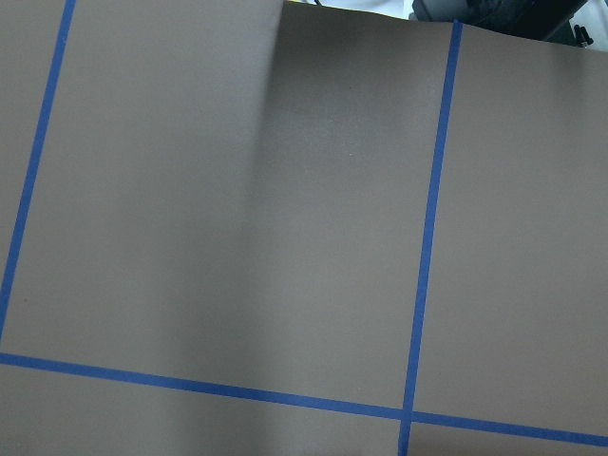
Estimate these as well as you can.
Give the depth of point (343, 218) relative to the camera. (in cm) That's 44.1 cm.
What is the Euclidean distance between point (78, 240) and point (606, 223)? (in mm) About 534 mm apart.
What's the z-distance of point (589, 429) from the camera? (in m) Roughly 0.430 m from the viewpoint.
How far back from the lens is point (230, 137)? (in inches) 17.5 in from the camera.
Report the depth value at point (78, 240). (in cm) I'd estimate 43.1 cm.
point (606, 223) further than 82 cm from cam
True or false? false
